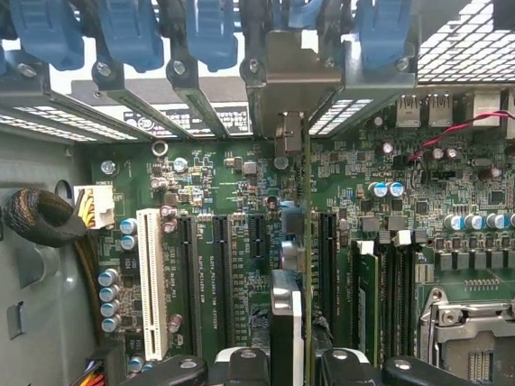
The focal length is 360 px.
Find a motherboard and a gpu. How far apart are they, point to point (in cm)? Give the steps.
Motherboard: at (253, 189), depth ≈ 20.8 cm
Gpu: at (286, 343), depth ≈ 13.1 cm
Offset in the image plane ≈ 6.4 cm
Depth offset = 20.8 − 13.1 = 7.7 cm
Straight-line distance = √(offset in the image plane² + depth offset²) = √(6.4² + 7.7²) = 10.0 cm
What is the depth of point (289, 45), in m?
0.095
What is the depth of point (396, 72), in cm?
9.7
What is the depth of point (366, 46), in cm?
8.7
